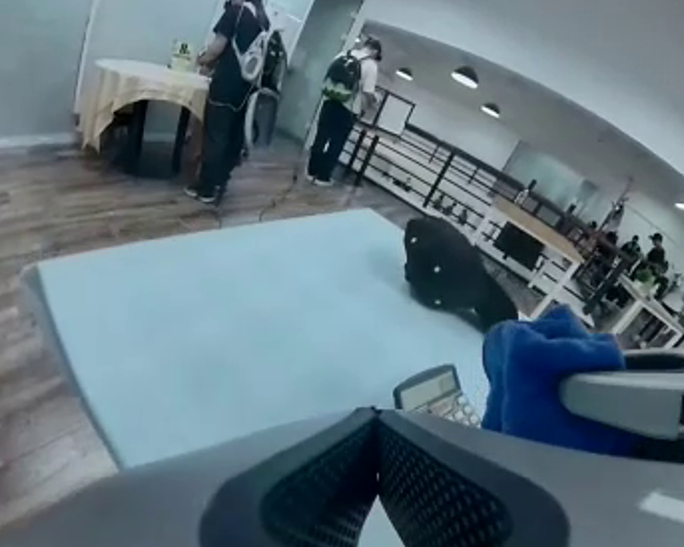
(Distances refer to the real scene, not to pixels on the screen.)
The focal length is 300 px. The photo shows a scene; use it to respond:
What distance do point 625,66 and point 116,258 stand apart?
4.288 meters

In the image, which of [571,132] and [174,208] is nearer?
[174,208]

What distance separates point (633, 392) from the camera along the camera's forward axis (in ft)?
0.352

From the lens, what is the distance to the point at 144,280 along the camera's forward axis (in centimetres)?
33.7

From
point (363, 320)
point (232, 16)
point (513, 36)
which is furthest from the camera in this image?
point (513, 36)

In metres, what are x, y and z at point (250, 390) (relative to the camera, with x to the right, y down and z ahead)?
(-0.092, 0.115, 0.286)

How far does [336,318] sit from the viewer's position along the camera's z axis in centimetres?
42.6

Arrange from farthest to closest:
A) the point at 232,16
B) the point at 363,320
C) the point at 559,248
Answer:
1. the point at 559,248
2. the point at 232,16
3. the point at 363,320

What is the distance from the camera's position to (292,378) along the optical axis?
0.317m

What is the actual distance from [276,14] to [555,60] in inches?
123.04

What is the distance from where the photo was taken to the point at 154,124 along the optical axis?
2439 millimetres

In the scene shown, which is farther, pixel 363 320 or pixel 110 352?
pixel 363 320

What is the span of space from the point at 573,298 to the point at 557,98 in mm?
2508

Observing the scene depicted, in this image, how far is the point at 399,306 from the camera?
515 millimetres

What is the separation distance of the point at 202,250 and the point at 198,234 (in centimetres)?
4.2

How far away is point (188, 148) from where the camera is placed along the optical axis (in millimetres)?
2567

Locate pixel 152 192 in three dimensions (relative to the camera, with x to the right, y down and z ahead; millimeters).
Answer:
(-1314, -545, 1895)

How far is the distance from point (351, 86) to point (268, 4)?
4.278ft

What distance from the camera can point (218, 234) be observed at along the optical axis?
0.473 m

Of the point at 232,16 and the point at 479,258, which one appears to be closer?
the point at 479,258

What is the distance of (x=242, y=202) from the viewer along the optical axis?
224.5cm

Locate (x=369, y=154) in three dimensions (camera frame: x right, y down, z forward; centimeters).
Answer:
(32.5, -146.3, 353.2)

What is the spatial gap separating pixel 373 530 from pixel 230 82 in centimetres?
212.9
